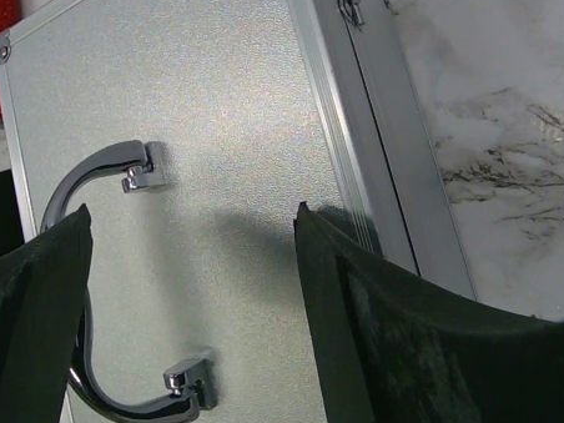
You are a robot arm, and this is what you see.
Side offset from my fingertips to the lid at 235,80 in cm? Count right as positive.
+1.4

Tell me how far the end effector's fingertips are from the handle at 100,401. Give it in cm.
6.7

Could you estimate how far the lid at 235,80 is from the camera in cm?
16.5

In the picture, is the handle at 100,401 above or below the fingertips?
below

